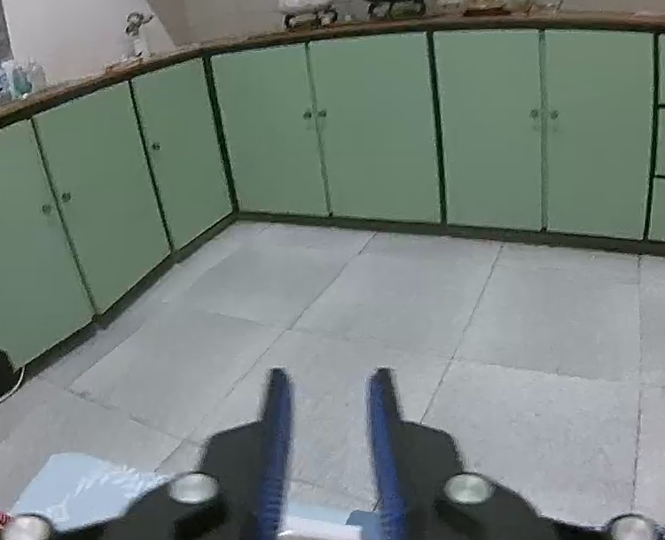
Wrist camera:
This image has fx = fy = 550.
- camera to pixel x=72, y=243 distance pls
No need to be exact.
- 157 cm.
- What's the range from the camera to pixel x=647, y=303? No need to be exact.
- 141 cm.
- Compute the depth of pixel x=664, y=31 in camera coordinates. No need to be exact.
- 127 cm.
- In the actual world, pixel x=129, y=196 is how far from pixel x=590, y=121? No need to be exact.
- 155 cm.
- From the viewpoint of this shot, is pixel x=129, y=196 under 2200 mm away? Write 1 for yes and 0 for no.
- 1
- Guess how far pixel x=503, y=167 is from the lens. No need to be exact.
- 174 cm.
